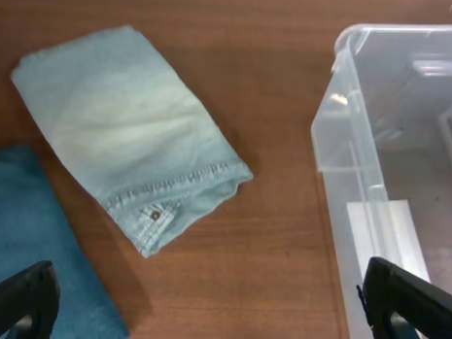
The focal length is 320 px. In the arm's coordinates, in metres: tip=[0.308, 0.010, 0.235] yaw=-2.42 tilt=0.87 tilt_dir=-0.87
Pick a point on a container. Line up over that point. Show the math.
Container: pixel (419, 123)
Spot straight below the gripper: (206, 295)
Gap right in the image ≈ 0.266 m
Gap up in the image ≈ 0.202 m
Image right, in the arm's axes = (cos(yaw), sin(yaw)) = (cos(-2.42), sin(-2.42)) = (-0.751, -0.661)
Image up, in the arm's axes = (-sin(yaw), cos(yaw)) = (0.661, -0.751)
Move = gap right × image right + gap up × image up = 0.266 × (-0.751, -0.661) + 0.202 × (0.661, -0.751) = (-0.066, -0.328) m
Goal = tip + move = (0.308, 0.010) + (-0.066, -0.328) = (0.242, -0.318) m
Distance to move = √((-0.066)² + (-0.328)²) = 0.335 m
Lined up to begin with (within 0.02 m)? 0.335 ≥ 0.02, so no
